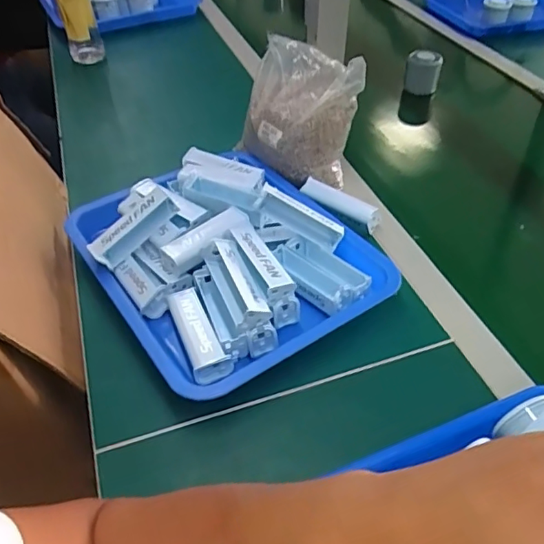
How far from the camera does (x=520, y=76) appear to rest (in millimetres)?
1389

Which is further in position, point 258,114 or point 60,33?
point 60,33

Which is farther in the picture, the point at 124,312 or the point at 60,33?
the point at 60,33

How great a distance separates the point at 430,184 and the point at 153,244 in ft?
4.656

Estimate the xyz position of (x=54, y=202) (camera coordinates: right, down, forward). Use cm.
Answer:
(-26.2, -8.4, 64.3)

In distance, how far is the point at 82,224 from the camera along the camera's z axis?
62.3cm

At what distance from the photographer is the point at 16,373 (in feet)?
1.480

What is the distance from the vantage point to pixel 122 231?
56.0cm

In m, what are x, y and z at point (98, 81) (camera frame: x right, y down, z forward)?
(-0.350, -0.385, 1.076)

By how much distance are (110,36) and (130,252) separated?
0.785 meters

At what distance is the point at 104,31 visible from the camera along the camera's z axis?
1.177 meters

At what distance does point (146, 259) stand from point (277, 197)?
159mm

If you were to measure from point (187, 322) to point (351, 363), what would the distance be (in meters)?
0.162

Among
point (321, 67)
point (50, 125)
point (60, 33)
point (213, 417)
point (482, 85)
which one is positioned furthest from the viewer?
point (482, 85)

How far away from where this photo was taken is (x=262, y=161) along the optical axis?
69.5 centimetres

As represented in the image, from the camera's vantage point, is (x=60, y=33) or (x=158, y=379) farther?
(x=60, y=33)

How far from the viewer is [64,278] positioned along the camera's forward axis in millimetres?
596

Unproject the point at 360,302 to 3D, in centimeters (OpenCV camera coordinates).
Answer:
(8.8, 3.0, 52.7)

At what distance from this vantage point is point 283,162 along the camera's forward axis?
67.7cm

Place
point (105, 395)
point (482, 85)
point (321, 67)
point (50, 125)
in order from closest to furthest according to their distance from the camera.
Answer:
point (105, 395)
point (321, 67)
point (50, 125)
point (482, 85)

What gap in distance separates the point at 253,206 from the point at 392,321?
194 millimetres

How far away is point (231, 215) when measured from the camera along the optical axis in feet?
1.951

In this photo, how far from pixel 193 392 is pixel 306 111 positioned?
0.376 metres
